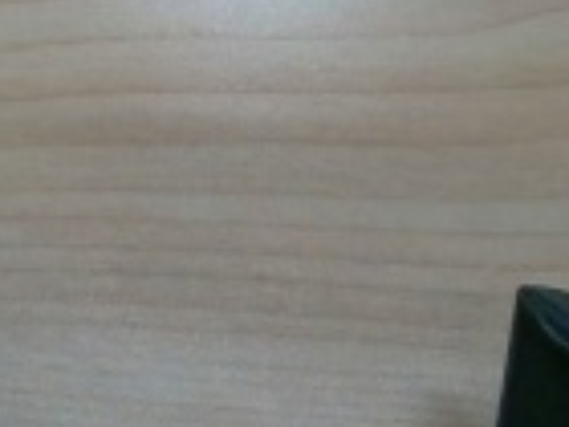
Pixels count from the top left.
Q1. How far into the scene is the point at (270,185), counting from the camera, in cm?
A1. about 12.9 centimeters

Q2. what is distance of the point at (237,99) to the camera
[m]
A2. about 0.137 meters

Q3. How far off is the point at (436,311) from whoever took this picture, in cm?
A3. about 12.1 centimeters

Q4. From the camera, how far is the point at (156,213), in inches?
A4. about 4.8 inches

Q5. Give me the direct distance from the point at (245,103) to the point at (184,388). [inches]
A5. about 1.9 inches

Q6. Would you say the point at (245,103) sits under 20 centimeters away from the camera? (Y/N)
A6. Y

